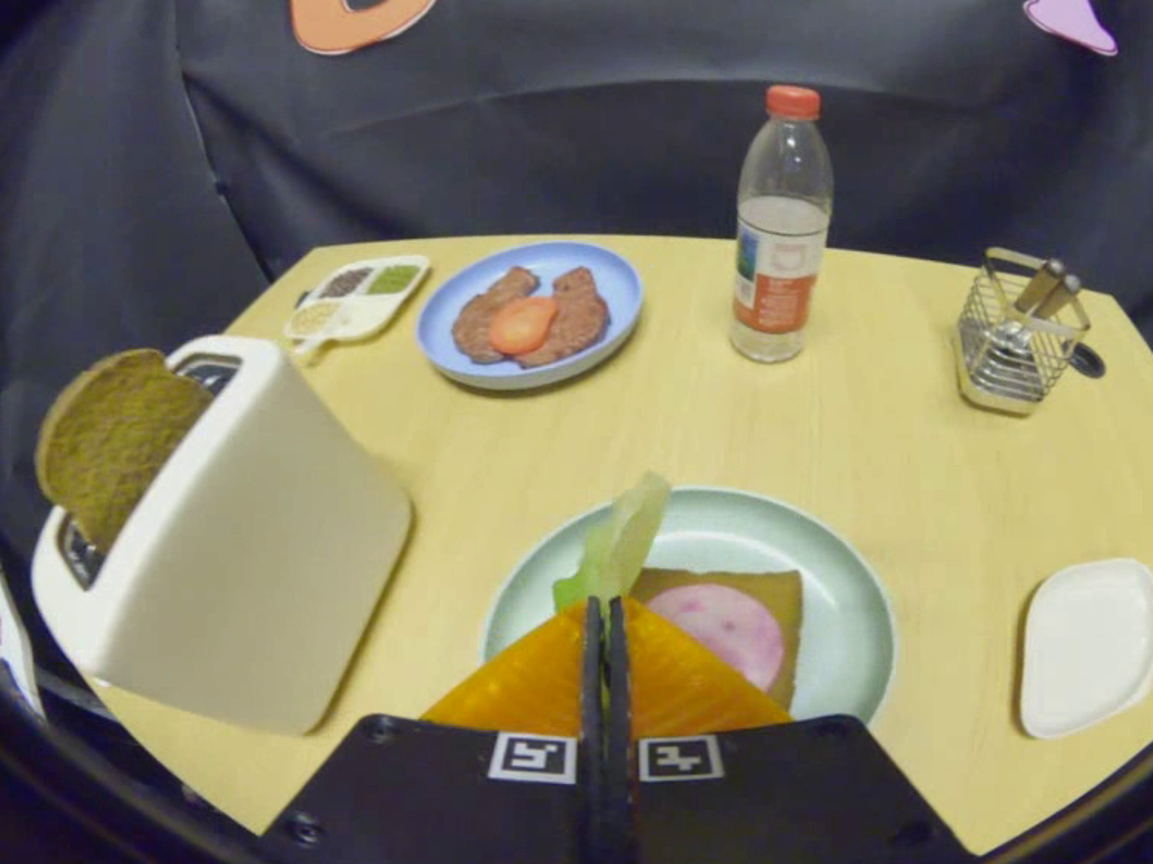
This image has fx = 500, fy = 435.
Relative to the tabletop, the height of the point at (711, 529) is 0.015 m.
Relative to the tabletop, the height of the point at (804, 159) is 0.184 m.
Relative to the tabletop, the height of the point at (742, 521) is 0.021 m.
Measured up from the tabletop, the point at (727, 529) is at 0.017 m.
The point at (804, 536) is 0.028 m above the tabletop.
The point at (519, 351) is 0.020 m above the tabletop.
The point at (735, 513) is 0.023 m above the tabletop.
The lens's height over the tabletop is 0.275 m.
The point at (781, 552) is 0.018 m above the tabletop.
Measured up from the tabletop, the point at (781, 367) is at 0.000 m.
